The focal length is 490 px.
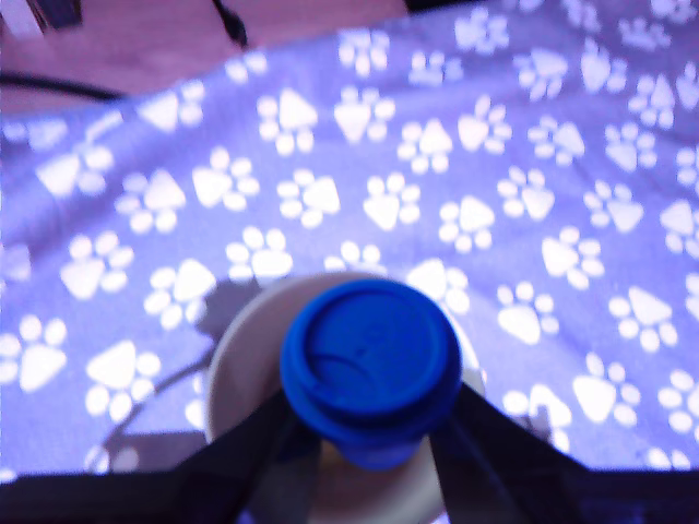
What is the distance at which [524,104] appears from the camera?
0.286 m

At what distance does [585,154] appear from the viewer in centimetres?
28.3

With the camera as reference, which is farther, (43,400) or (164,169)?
(164,169)

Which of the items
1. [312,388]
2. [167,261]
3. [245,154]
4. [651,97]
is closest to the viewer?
[312,388]

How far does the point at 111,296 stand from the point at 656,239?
0.906ft

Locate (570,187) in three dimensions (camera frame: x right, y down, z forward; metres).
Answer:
(0.120, -0.044, 0.273)

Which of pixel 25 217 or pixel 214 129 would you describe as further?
pixel 214 129

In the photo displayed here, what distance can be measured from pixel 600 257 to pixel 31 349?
27.4 cm

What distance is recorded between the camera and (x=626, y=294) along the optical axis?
0.250 m

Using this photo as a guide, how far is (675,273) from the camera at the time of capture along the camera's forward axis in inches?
10.10

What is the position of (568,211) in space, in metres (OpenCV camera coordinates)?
(0.116, -0.030, 0.267)

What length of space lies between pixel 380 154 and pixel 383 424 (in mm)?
206

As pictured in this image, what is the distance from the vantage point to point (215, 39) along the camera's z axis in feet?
0.982

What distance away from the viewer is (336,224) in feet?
0.830

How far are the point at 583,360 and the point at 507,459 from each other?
0.176 metres

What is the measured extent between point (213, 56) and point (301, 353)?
0.850 ft

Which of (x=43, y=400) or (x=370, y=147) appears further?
(x=370, y=147)

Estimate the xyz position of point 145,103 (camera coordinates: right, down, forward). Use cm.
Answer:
(-10.2, -8.1, 24.4)

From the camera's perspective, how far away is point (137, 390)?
0.213 m

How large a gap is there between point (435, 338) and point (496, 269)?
16.8 cm

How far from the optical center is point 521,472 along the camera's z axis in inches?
2.93

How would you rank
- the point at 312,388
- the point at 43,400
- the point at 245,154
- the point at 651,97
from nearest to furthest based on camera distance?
1. the point at 312,388
2. the point at 43,400
3. the point at 245,154
4. the point at 651,97

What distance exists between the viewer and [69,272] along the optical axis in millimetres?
230
